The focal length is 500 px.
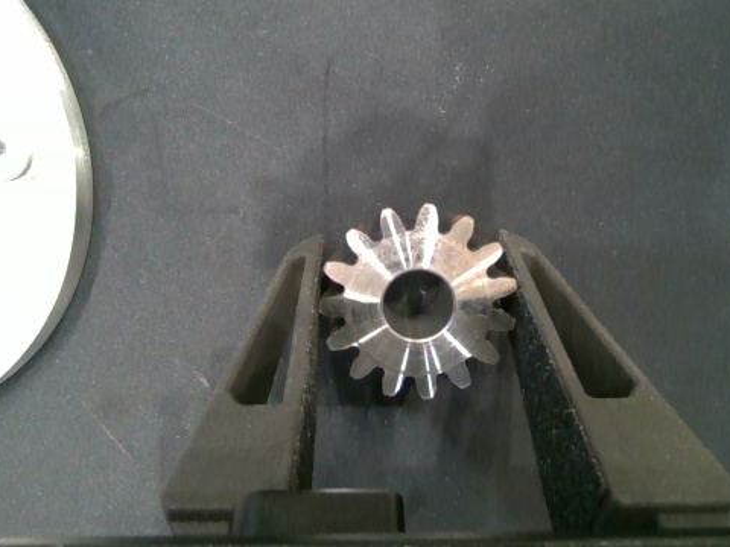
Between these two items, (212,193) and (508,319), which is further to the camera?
(212,193)

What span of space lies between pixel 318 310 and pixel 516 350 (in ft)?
0.142

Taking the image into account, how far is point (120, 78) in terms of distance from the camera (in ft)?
0.400

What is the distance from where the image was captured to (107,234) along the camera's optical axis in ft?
0.422

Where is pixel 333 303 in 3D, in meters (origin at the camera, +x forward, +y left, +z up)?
(0.107, 0.007, -0.006)

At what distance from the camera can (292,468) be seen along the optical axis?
0.219 feet

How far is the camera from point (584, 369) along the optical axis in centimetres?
9.0

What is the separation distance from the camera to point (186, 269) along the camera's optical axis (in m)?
0.129

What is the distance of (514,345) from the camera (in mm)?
108

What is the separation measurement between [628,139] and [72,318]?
5.93 inches

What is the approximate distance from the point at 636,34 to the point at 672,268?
0.189ft

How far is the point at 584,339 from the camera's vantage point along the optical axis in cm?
8.9

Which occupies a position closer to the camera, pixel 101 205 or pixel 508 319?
pixel 508 319

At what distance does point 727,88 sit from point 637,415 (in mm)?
91

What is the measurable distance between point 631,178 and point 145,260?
0.125 m

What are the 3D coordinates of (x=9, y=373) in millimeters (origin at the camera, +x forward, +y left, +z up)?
(132, 95, -27)

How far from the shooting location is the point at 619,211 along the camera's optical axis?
12.2cm

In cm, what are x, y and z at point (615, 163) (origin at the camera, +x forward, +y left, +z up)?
(12.0, -6.1, 2.7)

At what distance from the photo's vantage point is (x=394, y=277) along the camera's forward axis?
104 mm

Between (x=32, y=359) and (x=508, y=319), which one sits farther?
(x=32, y=359)

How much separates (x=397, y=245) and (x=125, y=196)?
2.88 inches
